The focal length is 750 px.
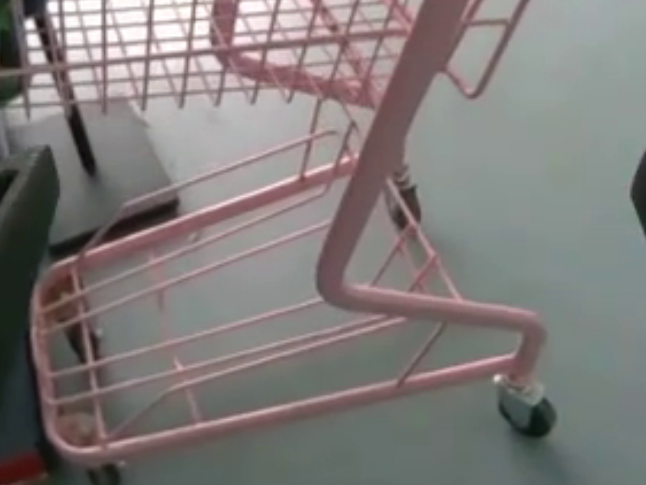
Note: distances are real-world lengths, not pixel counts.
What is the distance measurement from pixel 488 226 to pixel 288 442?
0.50 meters

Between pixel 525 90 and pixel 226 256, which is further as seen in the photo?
pixel 525 90

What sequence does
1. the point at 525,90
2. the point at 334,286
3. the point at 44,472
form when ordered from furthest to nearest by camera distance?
the point at 525,90, the point at 44,472, the point at 334,286

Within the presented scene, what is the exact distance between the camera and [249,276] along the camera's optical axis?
1.17m

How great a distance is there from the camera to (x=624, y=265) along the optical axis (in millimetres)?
1243

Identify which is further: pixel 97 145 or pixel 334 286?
pixel 97 145

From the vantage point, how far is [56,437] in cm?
85.3

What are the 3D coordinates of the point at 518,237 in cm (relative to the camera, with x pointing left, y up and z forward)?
(-32.1, 0.9, 126.8)

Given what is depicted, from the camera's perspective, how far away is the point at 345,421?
1049 mm

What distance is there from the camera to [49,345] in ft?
3.23

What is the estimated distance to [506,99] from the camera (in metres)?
1.46

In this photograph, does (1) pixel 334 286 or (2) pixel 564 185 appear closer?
(1) pixel 334 286

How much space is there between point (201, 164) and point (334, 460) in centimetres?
57.0

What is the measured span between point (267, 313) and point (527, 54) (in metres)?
0.81

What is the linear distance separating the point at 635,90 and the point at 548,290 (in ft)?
1.77

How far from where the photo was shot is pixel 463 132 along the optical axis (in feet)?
4.60

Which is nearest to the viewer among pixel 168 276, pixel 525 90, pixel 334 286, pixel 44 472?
pixel 334 286

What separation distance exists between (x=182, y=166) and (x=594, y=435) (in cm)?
77.3

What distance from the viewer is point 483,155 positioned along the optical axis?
1374mm

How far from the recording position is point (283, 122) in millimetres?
1380

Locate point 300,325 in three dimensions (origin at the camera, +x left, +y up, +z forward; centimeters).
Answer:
(3.3, -11.9, 110.6)

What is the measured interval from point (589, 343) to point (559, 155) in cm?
38.5

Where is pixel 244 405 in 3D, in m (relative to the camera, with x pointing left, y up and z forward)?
(0.104, -0.217, 1.024)
